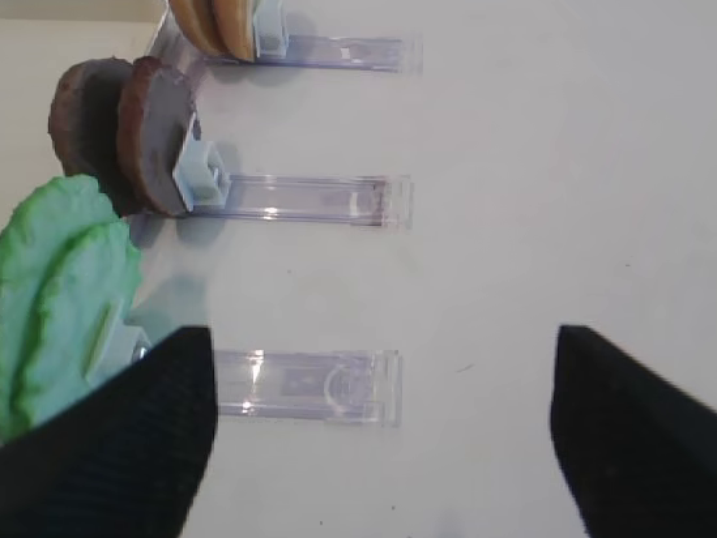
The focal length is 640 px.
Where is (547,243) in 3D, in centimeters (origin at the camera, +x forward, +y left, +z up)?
(35.7, -10.7, 1.4)

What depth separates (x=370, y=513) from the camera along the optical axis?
28.2 cm

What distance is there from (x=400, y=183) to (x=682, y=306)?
170 mm

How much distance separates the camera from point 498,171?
1.270ft

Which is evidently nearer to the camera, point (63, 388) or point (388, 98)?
point (63, 388)

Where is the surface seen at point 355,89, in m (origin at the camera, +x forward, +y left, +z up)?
(0.432, 0.002, 0.123)

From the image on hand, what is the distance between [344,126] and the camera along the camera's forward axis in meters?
0.41

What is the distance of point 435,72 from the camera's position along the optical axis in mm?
439

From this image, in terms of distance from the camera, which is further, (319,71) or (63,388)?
(319,71)

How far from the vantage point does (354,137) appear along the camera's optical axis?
407 mm

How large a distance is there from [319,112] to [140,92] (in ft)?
0.46

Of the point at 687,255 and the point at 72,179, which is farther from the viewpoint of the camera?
the point at 687,255

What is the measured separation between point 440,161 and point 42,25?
1.001 feet

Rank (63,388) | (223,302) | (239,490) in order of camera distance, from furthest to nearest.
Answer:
(223,302) → (239,490) → (63,388)

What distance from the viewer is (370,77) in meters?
0.44

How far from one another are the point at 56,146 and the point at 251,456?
0.17 m

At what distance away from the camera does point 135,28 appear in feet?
1.50

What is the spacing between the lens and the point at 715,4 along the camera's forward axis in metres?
0.48

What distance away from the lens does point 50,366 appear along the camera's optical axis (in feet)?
0.78

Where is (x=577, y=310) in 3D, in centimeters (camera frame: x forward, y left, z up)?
(33.3, -11.6, -2.2)

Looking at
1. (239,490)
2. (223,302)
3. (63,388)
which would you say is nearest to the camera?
(63,388)

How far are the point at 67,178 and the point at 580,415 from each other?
0.23 meters

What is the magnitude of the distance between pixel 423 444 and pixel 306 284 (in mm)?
106
